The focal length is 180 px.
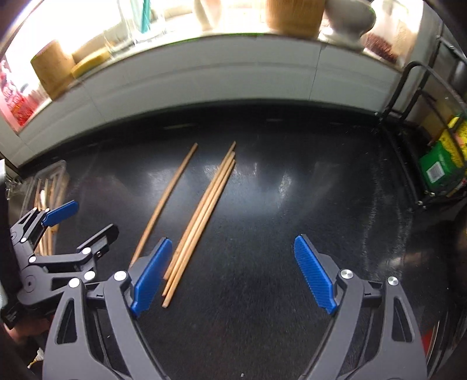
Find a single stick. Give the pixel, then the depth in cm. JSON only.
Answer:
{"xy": [160, 203], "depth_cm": 25.7}

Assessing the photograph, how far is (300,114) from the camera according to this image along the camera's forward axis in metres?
0.313

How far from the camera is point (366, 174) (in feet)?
0.865

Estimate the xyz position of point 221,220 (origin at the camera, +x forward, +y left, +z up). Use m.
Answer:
(0.242, 0.018, -0.039)

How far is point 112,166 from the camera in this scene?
301mm

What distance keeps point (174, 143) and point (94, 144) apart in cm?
24.9

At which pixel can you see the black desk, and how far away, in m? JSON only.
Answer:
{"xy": [262, 204], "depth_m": 0.250}

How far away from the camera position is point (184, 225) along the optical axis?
24.1cm

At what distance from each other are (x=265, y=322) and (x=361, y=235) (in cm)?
18.4

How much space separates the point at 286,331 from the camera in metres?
0.168

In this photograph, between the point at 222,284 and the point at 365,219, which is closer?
the point at 222,284

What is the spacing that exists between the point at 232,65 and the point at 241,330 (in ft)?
1.263

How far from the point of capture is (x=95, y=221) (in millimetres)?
248

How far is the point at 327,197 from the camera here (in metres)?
0.249

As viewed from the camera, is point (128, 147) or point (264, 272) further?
point (128, 147)

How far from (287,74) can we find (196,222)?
0.283m

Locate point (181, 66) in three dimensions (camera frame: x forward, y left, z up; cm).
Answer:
(23.4, 8.8, 20.7)

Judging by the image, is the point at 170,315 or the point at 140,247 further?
the point at 140,247

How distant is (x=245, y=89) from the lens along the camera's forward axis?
282mm
